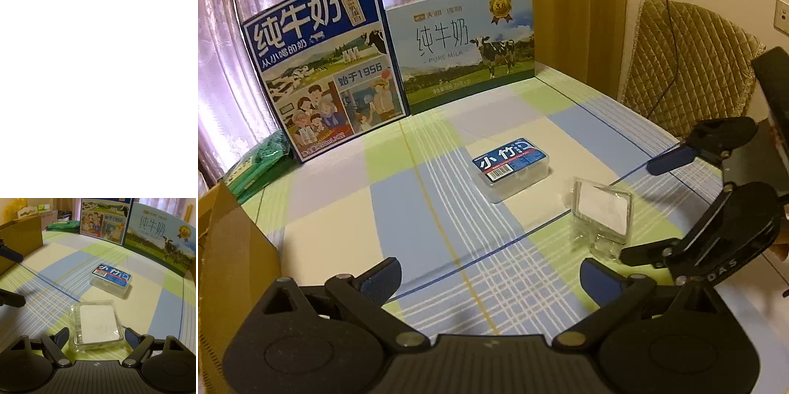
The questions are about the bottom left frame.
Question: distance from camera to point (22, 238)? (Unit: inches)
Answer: Roughly 10.8 in.

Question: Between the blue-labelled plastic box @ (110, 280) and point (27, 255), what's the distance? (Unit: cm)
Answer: Looks like 31.5 cm.

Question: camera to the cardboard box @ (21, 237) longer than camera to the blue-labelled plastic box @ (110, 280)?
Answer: Yep.

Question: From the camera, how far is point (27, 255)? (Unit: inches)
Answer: Around 12.9 in.

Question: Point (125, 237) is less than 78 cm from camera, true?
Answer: Yep.

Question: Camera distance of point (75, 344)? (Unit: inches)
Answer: Somewhere near 5.3 in.

